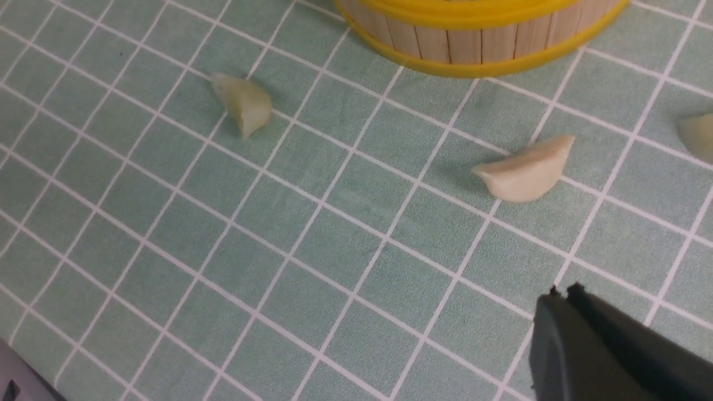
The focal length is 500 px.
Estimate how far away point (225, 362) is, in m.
0.309
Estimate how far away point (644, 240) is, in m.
0.274
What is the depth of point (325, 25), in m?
0.352
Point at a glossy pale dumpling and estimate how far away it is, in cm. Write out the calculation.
Pixel: (521, 177)
Edges: (521, 150), (540, 197)
Apparent size = √((540 - 521)² + (197 - 150)²) = 51 px
Physical size ≈ 2.8 cm
Depth = focal length · physical size / apparent size = 500 · 2.8 / 51 = 27.5 cm
